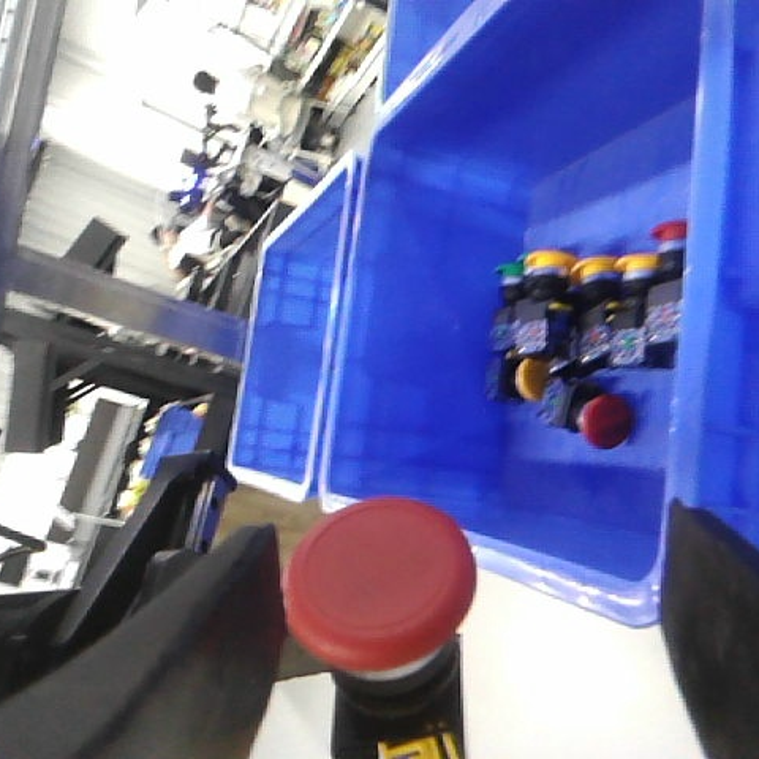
the red button located at column 381, row 576 forward distance from tips along the approach axis: 0.016 m
lateral correction for the red button located at column 381, row 576: 0.015 m to the left
wrist image vertical delta from the tool axis to the red button located at column 381, row 576: 0.012 m down
